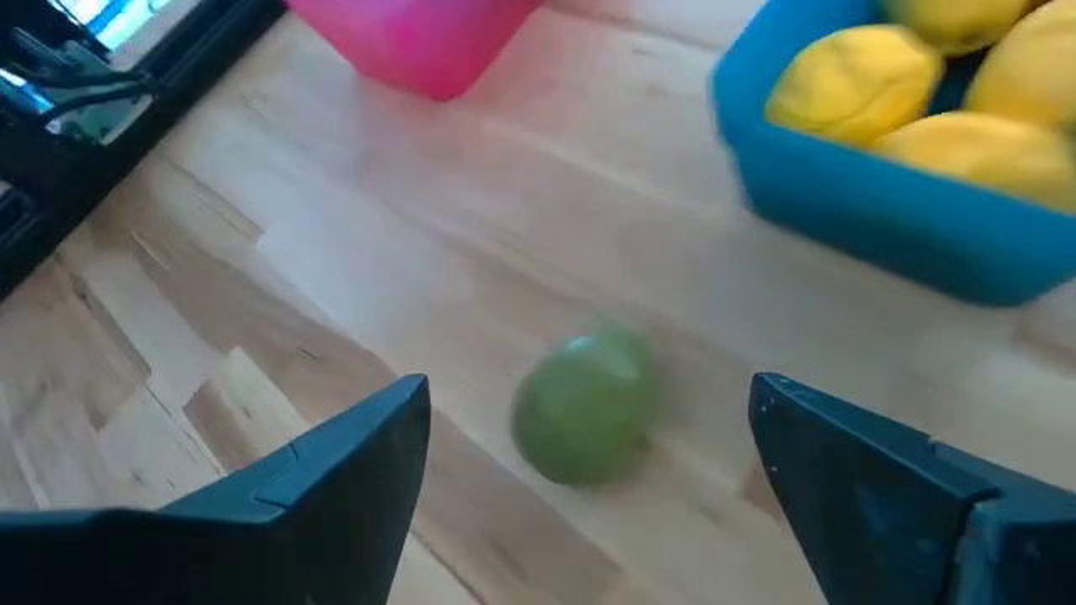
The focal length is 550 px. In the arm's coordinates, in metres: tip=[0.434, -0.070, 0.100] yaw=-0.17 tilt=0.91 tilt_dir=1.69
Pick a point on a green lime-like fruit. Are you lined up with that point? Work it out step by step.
Green lime-like fruit: at (584, 417)
Going straight down, the gripper lands at: (677, 486)
Gap right in the picture ~ -0.022 m
Gap up in the picture ~ 0.016 m
Picture right, in the arm's axes = (cos(yaw), sin(yaw)) = (cos(-0.17), sin(-0.17)) = (0.986, -0.169)
Picture up, in the arm's axes = (-sin(yaw), cos(yaw)) = (0.169, 0.986)
Move = gap right * picture right + gap up * picture up = -0.022 * (0.986, -0.169) + 0.016 * (0.169, 0.986) = (-0.019, 0.019) m
Target = tip + move = (0.434, -0.070) + (-0.019, 0.019) = (0.415, -0.051) m
Length of the move = sqrt((-0.019)**2 + 0.019**2) = 0.027 m
Lined up (within 0.02 m)? 0.027 >= 0.02, so no
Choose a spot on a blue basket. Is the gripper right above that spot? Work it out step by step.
Blue basket: at (972, 242)
Going straight down, the gripper lands at: (677, 486)
Gap right in the picture ~ 0.098 m
Gap up in the picture ~ 0.056 m
Picture right, in the arm's axes = (cos(yaw), sin(yaw)) = (cos(-0.17), sin(-0.17)) = (0.986, -0.169)
Picture up, in the arm's axes = (-sin(yaw), cos(yaw)) = (0.169, 0.986)
Move = gap right * picture right + gap up * picture up = 0.098 * (0.986, -0.169) + 0.056 * (0.169, 0.986) = (0.106, 0.039) m
Target = tip + move = (0.434, -0.070) + (0.106, 0.039) = (0.540, -0.031) m
Length of the move = sqrt(0.106**2 + 0.039**2) = 0.113 m
Lined up (within 0.02 m)? 0.113 >= 0.02, so no
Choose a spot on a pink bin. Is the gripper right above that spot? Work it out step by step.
Pink bin: at (424, 44)
Going straight down, the gripper lands at: (677, 486)
Gap right in the picture ~ -0.098 m
Gap up in the picture ~ 0.219 m
Picture right, in the arm's axes = (cos(yaw), sin(yaw)) = (cos(-0.17), sin(-0.17)) = (0.986, -0.169)
Picture up, in the arm's axes = (-sin(yaw), cos(yaw)) = (0.169, 0.986)
Move = gap right * picture right + gap up * picture up = -0.098 * (0.986, -0.169) + 0.219 * (0.169, 0.986) = (-0.060, 0.232) m
Target = tip + move = (0.434, -0.070) + (-0.060, 0.232) = (0.374, 0.162) m
Length of the move = sqrt((-0.060)**2 + 0.232**2) = 0.240 m
Lined up (within 0.02 m)? 0.240 >= 0.02, so no
